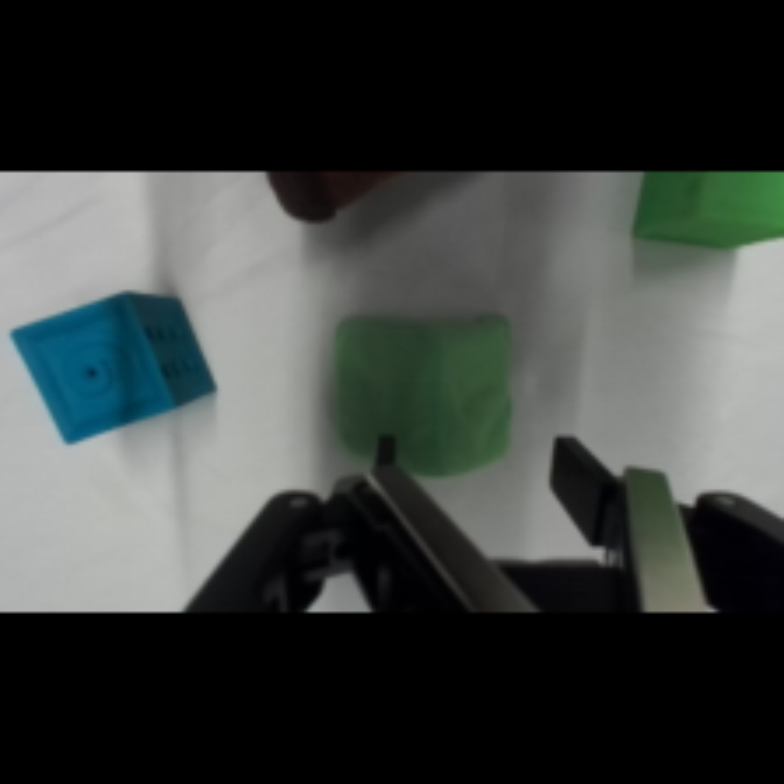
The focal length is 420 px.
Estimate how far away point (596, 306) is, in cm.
24.8
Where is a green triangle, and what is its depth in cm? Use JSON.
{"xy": [425, 390], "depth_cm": 21.3}
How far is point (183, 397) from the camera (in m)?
0.210
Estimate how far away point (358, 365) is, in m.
0.225
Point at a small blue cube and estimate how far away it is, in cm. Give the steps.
Position in the image: (110, 362)
Edge pixels: (94, 305), (133, 421)
Apparent size = √((133 − 94)² + (421 − 305)²) = 122 px
Actual size ≈ 5.5 cm
Distance = focal length × actual size ÷ apparent size = 420 × 5.5 ÷ 122 = 18.9 cm
